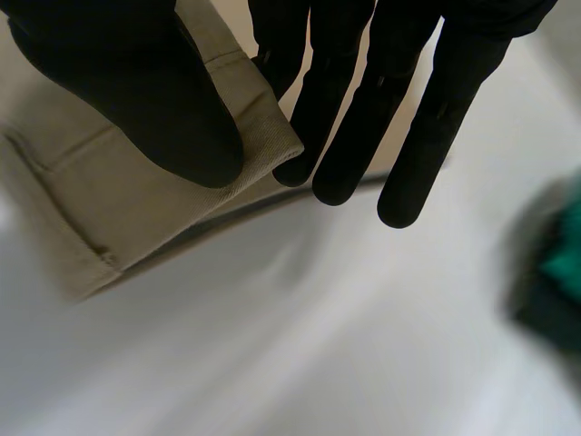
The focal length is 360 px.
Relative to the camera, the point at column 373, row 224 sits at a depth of 29.4 cm.
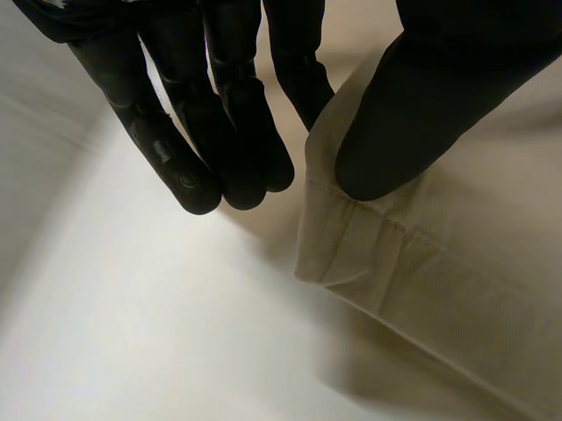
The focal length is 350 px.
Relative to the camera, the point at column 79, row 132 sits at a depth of 59.4 cm.
